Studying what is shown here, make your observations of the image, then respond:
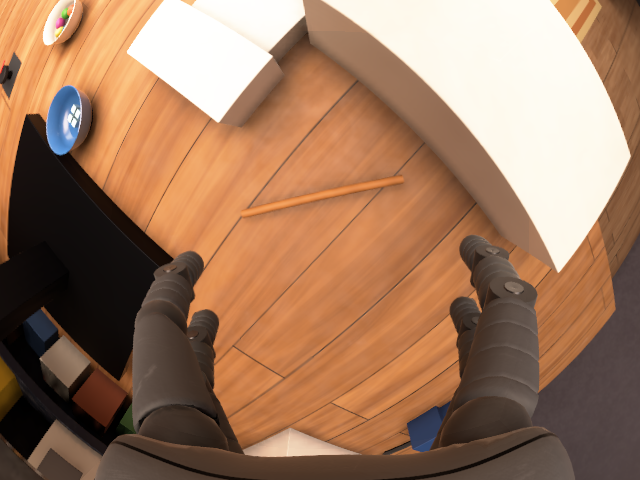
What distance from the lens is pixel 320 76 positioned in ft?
0.970

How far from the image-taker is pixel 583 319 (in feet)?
1.383

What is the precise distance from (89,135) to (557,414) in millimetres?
2639

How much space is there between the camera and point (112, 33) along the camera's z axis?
255 millimetres

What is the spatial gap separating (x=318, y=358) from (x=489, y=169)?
39.8 cm

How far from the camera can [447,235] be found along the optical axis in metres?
0.361

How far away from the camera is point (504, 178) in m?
0.199

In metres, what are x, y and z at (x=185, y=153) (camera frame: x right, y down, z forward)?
(-0.191, -0.123, 0.331)

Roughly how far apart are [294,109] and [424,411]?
2.184 feet

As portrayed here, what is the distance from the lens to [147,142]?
0.325 meters

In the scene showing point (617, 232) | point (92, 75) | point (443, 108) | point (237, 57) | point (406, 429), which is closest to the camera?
point (443, 108)

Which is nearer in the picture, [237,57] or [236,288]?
[237,57]

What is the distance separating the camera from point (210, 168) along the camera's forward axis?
0.339 meters

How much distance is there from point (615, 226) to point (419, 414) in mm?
2083

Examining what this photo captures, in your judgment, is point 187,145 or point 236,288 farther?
point 236,288

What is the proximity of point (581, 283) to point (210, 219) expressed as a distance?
759mm

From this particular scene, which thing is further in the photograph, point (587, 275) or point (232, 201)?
point (587, 275)

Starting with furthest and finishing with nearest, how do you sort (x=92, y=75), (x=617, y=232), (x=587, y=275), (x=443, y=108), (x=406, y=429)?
1. (x=617, y=232)
2. (x=406, y=429)
3. (x=587, y=275)
4. (x=92, y=75)
5. (x=443, y=108)

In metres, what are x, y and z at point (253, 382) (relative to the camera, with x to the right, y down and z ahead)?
(-0.135, 0.289, 0.475)

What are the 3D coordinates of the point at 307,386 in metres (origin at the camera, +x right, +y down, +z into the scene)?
(-0.025, 0.290, 0.472)

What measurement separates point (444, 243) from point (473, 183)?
0.108m

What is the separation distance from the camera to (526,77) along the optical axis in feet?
0.530

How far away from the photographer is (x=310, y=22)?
0.693ft
